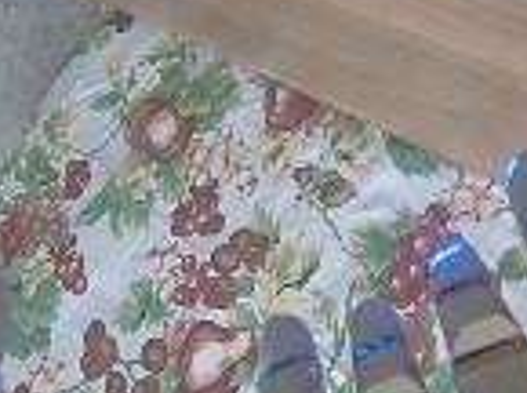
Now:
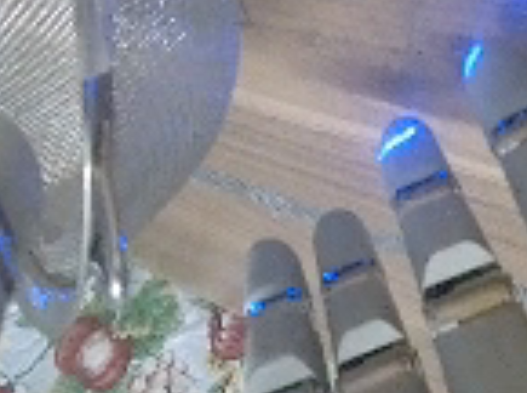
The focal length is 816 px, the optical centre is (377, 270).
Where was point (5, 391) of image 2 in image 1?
[82, 165]
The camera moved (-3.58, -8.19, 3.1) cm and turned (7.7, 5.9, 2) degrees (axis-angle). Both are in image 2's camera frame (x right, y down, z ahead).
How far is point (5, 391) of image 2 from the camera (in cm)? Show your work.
Same point in image 1: (82, 165)
Lens distortion: small, but non-square pixels can throw off triangulation
Depth: about 76.7 cm
